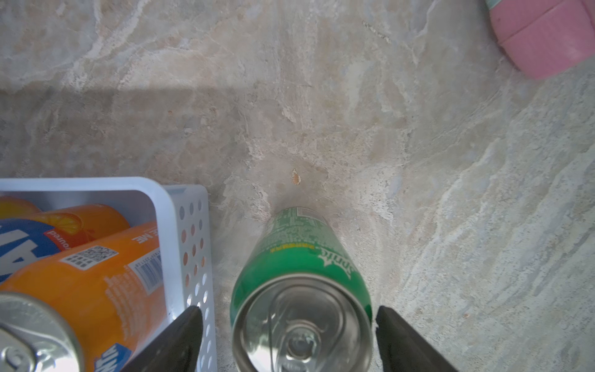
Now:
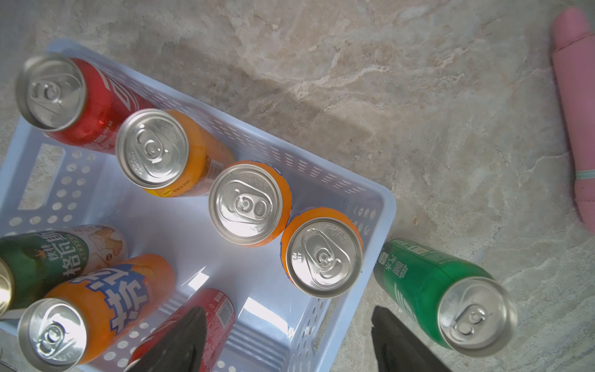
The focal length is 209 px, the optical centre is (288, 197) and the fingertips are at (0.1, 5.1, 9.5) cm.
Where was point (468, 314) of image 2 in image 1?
[290, 343]
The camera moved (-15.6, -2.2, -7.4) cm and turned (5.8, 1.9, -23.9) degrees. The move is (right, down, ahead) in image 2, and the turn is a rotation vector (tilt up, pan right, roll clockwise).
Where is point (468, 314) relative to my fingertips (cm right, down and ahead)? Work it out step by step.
In image 1: (290, 343)
Lens distortion: small
Without the rotation = (290, 343) rotated by (-5.8, -1.9, 23.9) degrees = (214, 363)
Disparity in x = 214 − 468 = -254 px
Pixels from centre = 214 − 288 = -74 px
Depth = (focal length × move right − pixels from centre × move ahead) / disparity = (209 × (-15.6) − (-74) × (-7.4)) / (-254) = (-3260.4 − 547.6) / (-254) = -3808 / (-254) = 15.0 cm
Right of the camera ≈ 13.0 cm
Down from the camera ≈ 7.8 cm
Offset = (right, down, depth) − fingertips = (13.0, 7.8, 15.0) − (0.1, 5.1, 9.5) = (12.9, 2.7, 5.5) cm
Between the fingers? no
